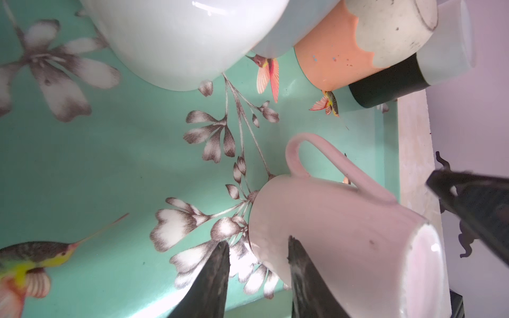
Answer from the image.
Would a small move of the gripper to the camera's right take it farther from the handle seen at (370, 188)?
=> no
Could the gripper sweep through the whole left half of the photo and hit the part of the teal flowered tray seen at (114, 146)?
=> yes
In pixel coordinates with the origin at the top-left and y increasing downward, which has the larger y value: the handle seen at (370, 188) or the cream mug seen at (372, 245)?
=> the cream mug
